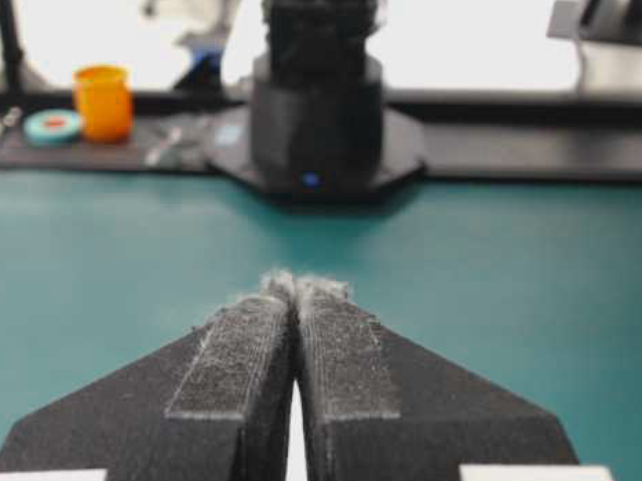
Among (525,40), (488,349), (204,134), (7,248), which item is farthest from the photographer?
(525,40)

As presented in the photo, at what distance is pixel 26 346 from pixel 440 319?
29.2cm

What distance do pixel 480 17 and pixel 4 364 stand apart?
85.2 centimetres

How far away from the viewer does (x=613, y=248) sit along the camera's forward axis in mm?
734

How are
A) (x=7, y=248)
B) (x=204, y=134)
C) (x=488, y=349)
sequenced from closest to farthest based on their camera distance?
1. (x=488, y=349)
2. (x=7, y=248)
3. (x=204, y=134)

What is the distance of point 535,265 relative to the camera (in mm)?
709

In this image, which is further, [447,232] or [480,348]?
[447,232]

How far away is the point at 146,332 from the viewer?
63.0 centimetres

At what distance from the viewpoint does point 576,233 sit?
2.473ft

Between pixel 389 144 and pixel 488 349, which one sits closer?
pixel 488 349

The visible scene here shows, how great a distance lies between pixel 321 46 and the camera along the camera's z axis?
0.714 meters

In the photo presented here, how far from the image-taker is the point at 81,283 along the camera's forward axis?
2.242ft

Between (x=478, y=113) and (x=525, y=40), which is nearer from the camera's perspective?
(x=478, y=113)

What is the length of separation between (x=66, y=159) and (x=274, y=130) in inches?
8.71

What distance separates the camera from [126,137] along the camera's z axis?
903 mm

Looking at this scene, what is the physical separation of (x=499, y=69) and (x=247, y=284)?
515mm

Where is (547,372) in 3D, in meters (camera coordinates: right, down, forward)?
(0.151, 0.088, 0.596)

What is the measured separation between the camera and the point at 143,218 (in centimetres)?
77.2

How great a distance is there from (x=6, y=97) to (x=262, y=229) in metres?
0.376

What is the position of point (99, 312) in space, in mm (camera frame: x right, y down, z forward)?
(-162, 52, 651)

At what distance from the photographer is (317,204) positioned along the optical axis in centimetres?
79.4

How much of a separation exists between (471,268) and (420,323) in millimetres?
89

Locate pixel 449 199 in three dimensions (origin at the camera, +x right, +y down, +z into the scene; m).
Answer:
(0.115, -0.037, 0.806)
